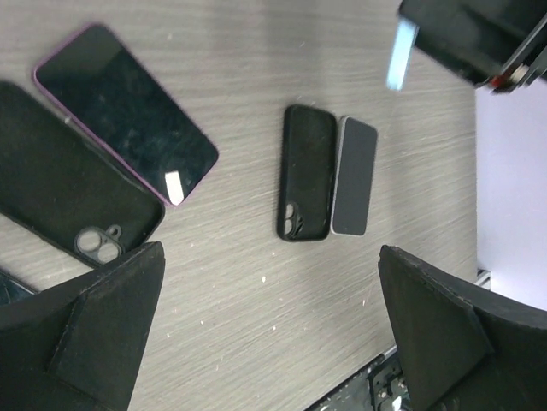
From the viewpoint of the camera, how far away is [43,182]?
0.879ft

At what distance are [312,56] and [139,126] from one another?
0.221 meters

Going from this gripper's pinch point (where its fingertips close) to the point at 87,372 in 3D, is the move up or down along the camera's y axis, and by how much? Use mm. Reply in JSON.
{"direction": "down", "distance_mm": 22}

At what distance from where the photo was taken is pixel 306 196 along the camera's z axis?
0.428 m

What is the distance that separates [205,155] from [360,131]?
224 millimetres

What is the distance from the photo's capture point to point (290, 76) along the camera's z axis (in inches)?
15.93

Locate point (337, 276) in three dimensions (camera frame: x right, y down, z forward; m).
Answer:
(0.083, 0.092, 0.481)

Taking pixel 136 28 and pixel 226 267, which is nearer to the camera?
pixel 136 28

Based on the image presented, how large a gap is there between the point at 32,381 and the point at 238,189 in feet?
1.019

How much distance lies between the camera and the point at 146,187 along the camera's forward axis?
0.311m

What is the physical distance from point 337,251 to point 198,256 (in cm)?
19.6

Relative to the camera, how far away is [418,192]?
0.583 m

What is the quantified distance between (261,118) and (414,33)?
0.171 metres

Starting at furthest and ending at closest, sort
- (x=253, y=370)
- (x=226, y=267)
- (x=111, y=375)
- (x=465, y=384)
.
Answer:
(x=253, y=370) > (x=226, y=267) > (x=111, y=375) > (x=465, y=384)

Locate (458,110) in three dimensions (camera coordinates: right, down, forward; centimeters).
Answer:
(32.4, -16.7, 63.9)

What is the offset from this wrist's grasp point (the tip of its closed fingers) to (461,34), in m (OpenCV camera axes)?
(0.127, -0.132, 0.092)

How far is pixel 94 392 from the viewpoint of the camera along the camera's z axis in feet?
0.306

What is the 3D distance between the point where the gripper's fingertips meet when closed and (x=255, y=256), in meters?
0.251

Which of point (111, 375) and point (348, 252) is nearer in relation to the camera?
point (111, 375)

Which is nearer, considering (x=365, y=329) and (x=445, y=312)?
(x=445, y=312)

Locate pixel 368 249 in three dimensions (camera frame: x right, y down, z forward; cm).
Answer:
(13.4, 6.2, 51.7)

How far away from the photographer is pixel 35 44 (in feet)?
0.858

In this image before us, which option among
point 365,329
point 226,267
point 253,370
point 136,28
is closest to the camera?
point 136,28

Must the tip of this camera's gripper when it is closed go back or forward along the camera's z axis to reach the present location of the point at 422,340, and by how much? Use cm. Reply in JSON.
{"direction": "back", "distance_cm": 4.5}

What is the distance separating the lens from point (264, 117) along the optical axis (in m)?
0.388

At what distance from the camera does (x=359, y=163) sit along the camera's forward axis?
476mm

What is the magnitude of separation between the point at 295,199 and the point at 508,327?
354 millimetres
